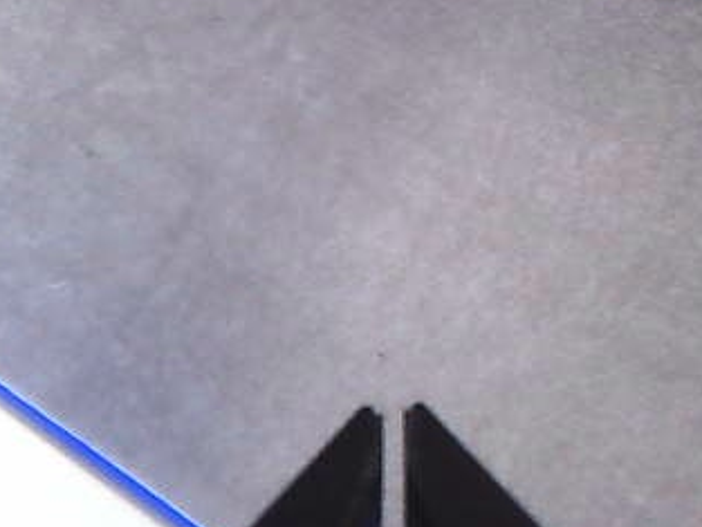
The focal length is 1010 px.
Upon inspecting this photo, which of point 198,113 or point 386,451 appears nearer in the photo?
point 386,451

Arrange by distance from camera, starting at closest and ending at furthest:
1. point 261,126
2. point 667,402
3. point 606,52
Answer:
point 667,402 < point 606,52 < point 261,126

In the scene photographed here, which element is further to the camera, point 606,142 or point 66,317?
point 66,317

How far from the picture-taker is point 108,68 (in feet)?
1.296

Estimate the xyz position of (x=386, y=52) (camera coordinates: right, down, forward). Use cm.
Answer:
(1.3, -7.4, 34.9)

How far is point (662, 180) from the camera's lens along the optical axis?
30.5 centimetres

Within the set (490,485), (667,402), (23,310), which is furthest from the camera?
(23,310)

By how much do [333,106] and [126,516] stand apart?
6.24 inches

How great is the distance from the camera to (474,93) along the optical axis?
0.334 m

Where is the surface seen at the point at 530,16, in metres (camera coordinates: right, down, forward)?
(0.060, -0.082, 0.331)

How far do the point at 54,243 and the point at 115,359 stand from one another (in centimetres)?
5.5

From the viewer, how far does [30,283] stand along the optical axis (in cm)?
39.2

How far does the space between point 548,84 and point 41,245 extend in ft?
0.662

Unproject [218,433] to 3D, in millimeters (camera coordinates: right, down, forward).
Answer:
(-45, 58, 350)

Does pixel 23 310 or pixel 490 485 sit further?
pixel 23 310

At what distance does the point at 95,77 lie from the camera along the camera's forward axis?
397mm

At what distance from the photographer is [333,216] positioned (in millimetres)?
346

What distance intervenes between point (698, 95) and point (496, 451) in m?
0.126

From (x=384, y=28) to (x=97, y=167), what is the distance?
4.87 inches

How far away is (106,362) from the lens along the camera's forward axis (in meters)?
0.372

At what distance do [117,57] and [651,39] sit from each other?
203mm

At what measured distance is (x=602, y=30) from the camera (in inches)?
12.63

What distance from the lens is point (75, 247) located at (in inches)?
15.22
